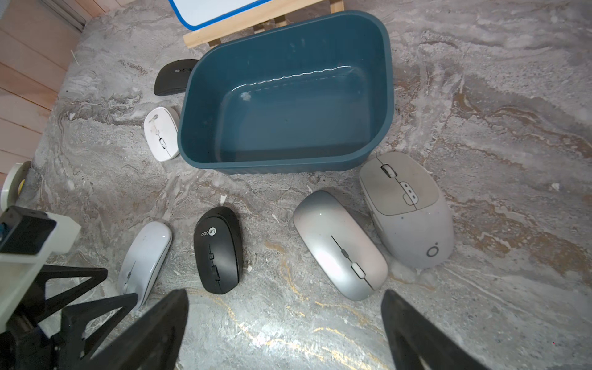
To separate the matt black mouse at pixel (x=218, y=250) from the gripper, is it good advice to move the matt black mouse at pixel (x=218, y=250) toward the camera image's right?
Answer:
no
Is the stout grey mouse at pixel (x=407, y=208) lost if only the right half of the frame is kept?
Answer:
no
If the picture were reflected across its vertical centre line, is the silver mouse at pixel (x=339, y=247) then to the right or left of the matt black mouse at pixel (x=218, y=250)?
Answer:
left
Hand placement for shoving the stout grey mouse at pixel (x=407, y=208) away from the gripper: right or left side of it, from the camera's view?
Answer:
left
